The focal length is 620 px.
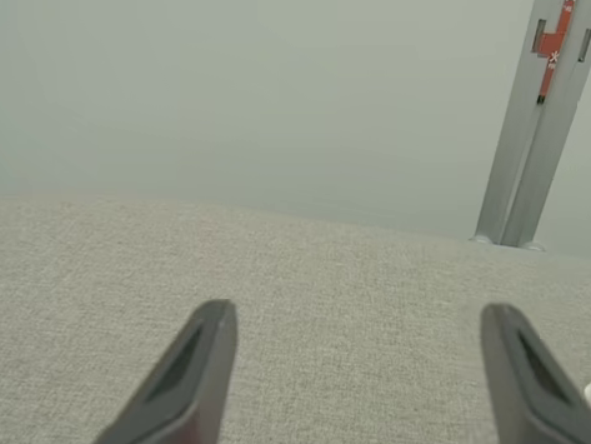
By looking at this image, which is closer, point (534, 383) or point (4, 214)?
point (534, 383)

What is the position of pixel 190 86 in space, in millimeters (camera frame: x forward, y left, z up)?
(741, 121, 156)

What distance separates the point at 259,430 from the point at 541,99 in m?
0.582

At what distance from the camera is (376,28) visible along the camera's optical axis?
0.687 m

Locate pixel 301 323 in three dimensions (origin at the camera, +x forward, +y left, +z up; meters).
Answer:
(0.328, -0.004, -0.055)

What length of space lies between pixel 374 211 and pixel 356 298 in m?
0.426

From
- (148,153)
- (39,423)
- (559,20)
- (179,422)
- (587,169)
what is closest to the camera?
(179,422)

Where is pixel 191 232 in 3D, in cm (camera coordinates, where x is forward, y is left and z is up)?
(42.9, 7.1, -0.7)

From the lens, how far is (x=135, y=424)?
3.04 inches

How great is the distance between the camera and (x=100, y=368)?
288 millimetres

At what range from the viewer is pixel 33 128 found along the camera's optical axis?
2.582 feet

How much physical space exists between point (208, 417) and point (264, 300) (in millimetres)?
263

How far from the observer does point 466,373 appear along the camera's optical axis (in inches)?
11.69

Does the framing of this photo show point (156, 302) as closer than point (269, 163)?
Yes

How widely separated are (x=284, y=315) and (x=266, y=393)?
6.4cm

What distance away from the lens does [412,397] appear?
10.99 inches

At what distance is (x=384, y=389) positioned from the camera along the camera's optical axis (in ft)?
0.928

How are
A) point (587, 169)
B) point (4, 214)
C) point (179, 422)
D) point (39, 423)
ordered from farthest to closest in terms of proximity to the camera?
point (587, 169)
point (4, 214)
point (39, 423)
point (179, 422)

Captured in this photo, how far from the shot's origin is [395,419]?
265 mm

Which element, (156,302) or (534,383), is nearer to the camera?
(534,383)

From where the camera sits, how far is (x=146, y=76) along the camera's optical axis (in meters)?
0.743

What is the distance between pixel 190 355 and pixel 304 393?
0.196 meters

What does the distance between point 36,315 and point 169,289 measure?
0.070m
